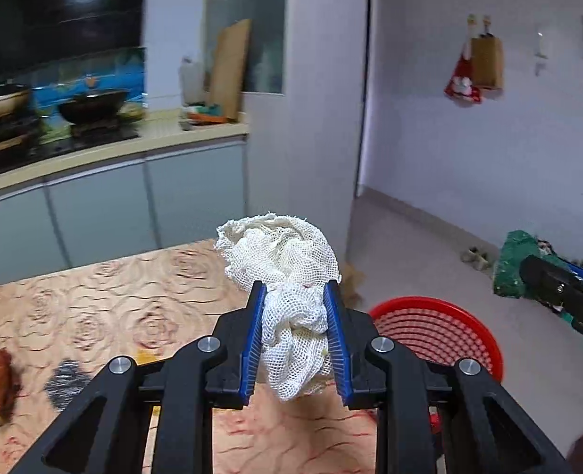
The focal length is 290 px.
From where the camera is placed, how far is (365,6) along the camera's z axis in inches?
29.48

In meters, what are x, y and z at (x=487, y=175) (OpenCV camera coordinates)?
(1.281, -0.378, 1.552)

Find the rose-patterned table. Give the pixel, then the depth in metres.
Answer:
(104, 307), 0.340 metres

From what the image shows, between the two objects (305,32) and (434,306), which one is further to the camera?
(305,32)

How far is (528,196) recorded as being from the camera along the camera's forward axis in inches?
52.83

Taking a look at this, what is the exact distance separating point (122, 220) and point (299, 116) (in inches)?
26.87

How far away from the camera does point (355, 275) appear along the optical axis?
112.5 centimetres

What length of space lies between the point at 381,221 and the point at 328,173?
1.23 metres

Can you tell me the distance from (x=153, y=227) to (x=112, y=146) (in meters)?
0.33

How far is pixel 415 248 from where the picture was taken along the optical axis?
1.78 metres

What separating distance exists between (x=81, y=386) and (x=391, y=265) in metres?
1.62

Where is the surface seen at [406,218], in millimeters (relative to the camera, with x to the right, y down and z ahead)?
(899, -138, 2155)

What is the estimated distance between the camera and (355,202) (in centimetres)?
236.6

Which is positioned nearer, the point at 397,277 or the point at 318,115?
the point at 318,115

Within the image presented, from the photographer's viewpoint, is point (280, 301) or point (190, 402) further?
point (280, 301)

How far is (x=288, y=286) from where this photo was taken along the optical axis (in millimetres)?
120

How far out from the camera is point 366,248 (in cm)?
177.4

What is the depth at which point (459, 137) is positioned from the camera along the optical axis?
5.362 ft
